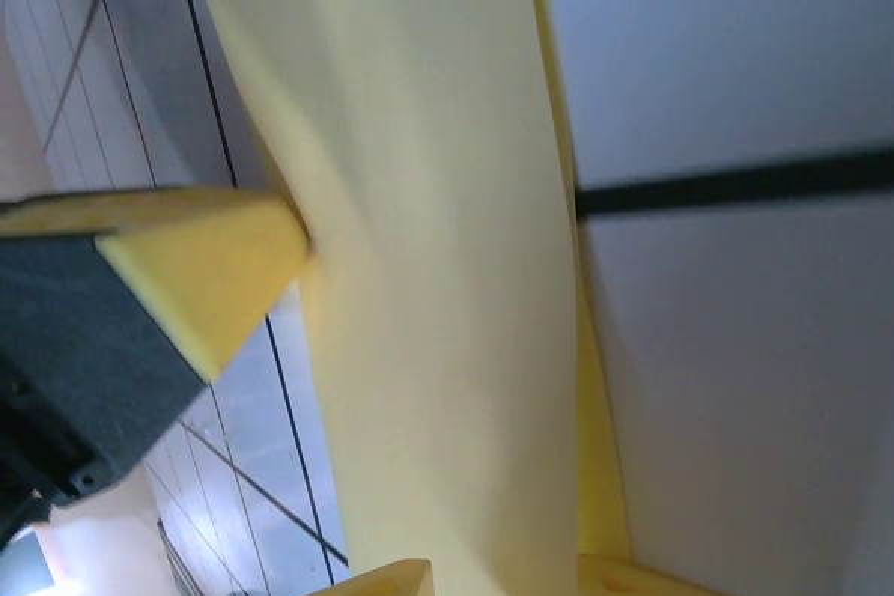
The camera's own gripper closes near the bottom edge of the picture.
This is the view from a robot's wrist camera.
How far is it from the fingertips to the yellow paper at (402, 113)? 7.8 centimeters
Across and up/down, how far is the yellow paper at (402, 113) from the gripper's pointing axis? left by 1.5 centimeters, up by 6.6 centimeters
